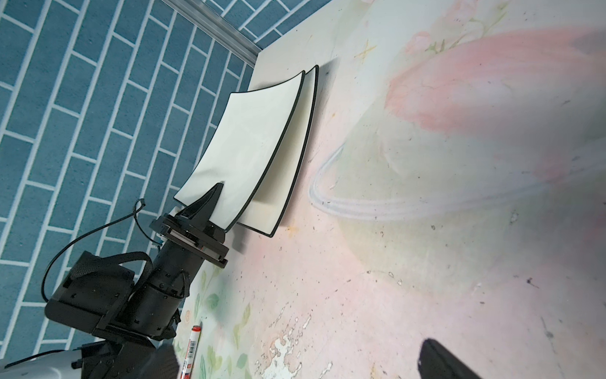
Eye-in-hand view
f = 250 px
Judge whether the white plate at pixel (244, 148) lies more than 7 inches away from the camera.
yes
Judge whether the spot at (298, 92) lies more than 30 inches away from the camera.
no
Judge whether the spot at (289, 304) lies more than 5 inches away from the camera.
yes
Judge whether the spot at (2, 268) lies more than 7.8 inches away from the camera.
yes
Judge whether the spot at (10, 338) lies more than 7.8 inches away from the camera.
yes
Judge whether the spot at (247, 263) lies more than 30 inches away from the camera.
no
depth from camera for the spot at (494, 267)
Give it in inches.
6.3 inches
